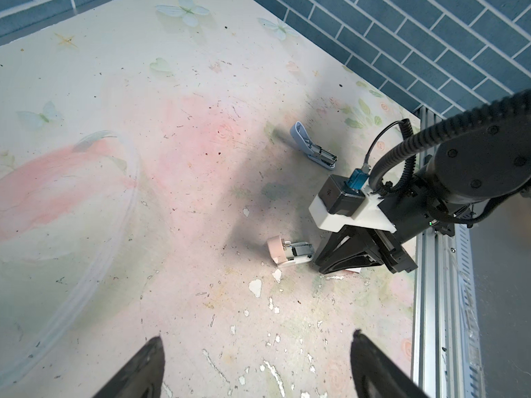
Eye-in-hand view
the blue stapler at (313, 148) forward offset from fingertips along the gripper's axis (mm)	357
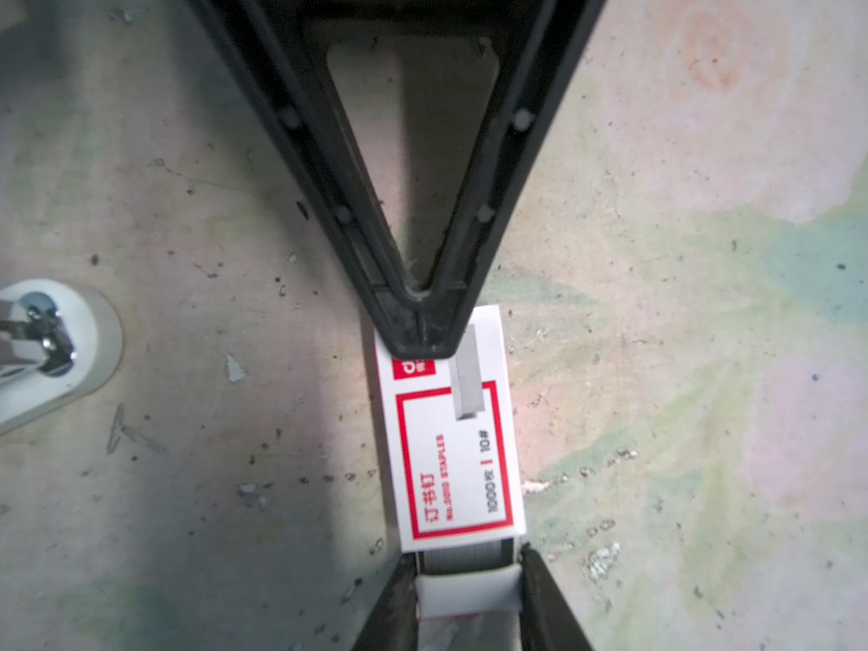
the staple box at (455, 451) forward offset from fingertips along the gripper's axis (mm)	9
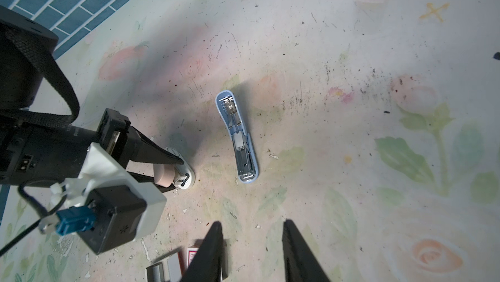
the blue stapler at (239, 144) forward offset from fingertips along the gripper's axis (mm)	143
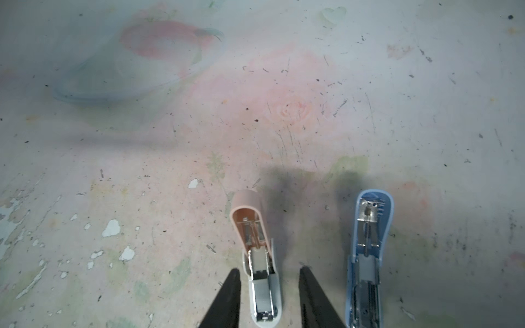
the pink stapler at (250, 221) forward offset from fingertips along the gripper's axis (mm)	45
